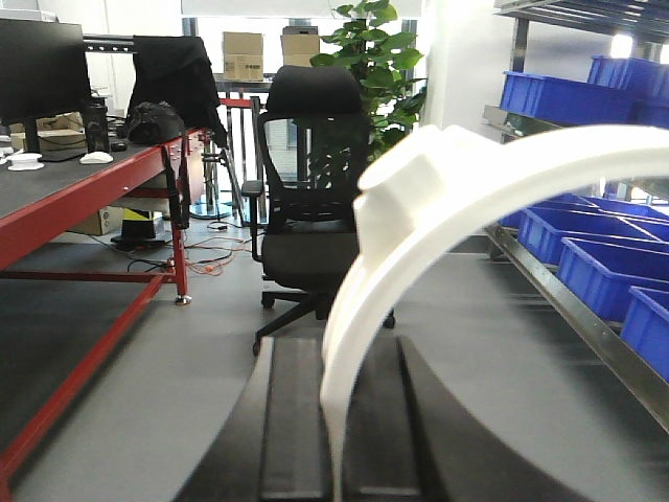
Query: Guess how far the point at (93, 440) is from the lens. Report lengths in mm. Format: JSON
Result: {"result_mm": 1591}
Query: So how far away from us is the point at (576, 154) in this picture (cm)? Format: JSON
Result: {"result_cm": 7.7}
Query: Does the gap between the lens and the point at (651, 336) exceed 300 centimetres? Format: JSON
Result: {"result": false}
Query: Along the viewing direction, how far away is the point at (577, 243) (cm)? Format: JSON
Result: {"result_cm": 184.7}
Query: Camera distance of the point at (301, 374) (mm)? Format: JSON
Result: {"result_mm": 92}
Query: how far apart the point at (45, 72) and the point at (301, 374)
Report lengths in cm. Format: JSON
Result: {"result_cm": 204.3}
